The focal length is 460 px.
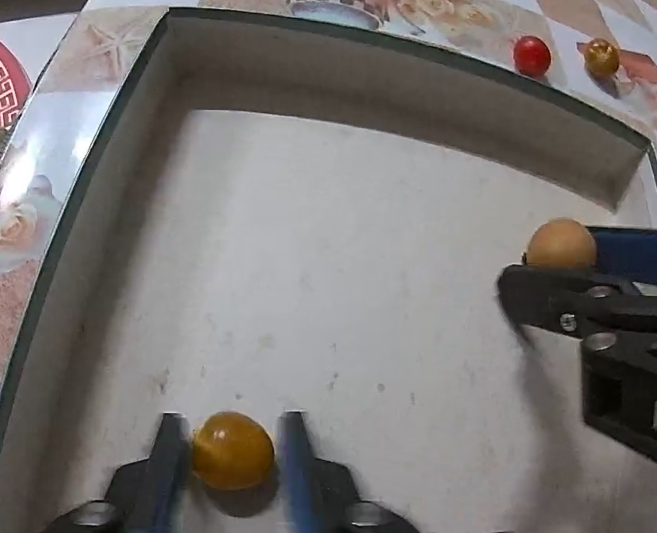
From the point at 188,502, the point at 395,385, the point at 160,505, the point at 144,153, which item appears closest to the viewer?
the point at 160,505

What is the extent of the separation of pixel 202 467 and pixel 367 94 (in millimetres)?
149

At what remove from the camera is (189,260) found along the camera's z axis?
0.145 metres

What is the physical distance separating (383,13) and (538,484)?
0.220 metres

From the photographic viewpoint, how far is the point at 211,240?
0.149 metres

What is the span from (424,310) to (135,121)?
0.384 ft

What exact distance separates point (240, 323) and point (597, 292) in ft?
0.344

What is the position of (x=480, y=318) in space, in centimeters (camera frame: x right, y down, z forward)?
(5.3, 1.7, 15.2)

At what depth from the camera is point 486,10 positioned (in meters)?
0.229

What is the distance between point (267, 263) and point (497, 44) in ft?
0.590

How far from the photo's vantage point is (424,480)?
5.03 inches

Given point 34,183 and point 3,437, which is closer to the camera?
point 3,437

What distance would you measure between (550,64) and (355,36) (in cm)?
13.6

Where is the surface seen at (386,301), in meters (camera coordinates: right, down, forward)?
(0.019, 0.011, 0.149)

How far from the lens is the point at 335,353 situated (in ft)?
0.457

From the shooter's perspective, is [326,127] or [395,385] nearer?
[395,385]

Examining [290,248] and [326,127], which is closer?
[290,248]

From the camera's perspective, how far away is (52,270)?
0.354 ft

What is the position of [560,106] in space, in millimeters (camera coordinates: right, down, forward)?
(98, -66, 164)

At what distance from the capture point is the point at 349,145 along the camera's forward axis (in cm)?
17.2

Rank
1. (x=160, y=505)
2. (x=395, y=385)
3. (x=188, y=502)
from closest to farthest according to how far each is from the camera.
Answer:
1. (x=160, y=505)
2. (x=188, y=502)
3. (x=395, y=385)

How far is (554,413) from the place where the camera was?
143 mm

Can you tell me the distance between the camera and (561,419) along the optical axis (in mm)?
143
